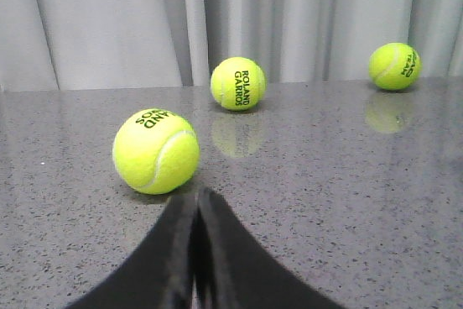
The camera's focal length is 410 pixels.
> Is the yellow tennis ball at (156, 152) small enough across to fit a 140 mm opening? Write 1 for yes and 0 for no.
1
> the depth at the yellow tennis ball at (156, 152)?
It's 30.1 cm away.
